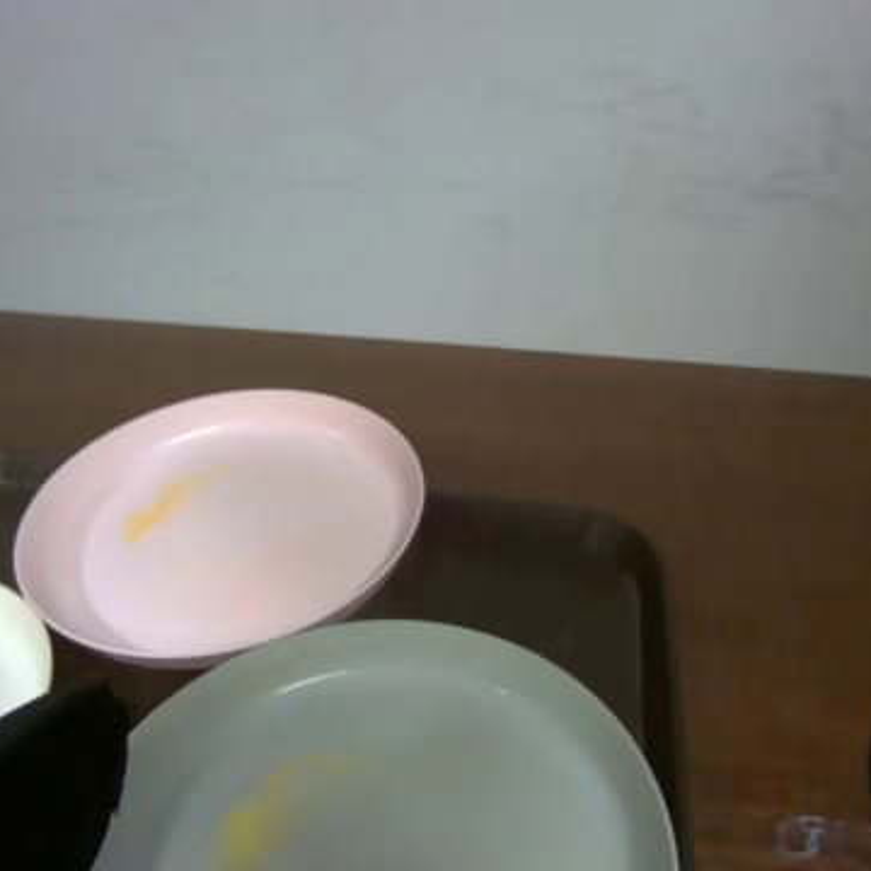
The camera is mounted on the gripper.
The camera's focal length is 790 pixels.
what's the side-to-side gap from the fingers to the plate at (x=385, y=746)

I'd say 4.1 centimeters left.

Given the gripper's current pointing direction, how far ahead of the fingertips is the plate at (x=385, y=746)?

That'd be 14.3 centimeters.

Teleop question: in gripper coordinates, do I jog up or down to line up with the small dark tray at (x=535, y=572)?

Move the gripper down.

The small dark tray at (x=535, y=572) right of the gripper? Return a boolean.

True

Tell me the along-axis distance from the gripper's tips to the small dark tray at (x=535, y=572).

25.2 centimeters more.

